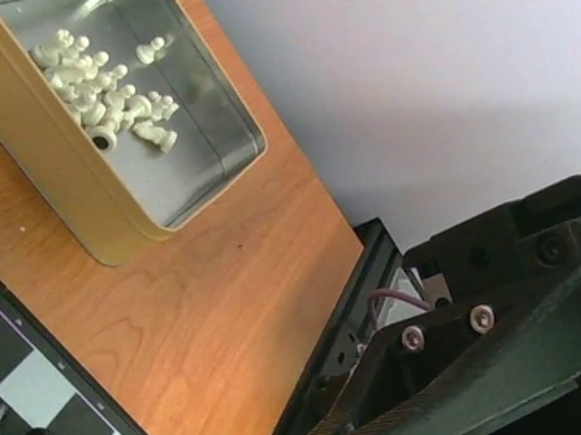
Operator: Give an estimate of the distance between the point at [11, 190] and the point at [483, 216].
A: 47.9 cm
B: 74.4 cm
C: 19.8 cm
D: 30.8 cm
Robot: D
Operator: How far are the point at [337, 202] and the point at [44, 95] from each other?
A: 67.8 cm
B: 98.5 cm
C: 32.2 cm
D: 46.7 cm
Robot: D
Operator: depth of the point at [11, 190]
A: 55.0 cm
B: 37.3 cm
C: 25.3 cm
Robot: B
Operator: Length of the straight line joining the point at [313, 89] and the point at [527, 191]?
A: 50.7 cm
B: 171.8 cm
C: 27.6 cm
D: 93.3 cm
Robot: C
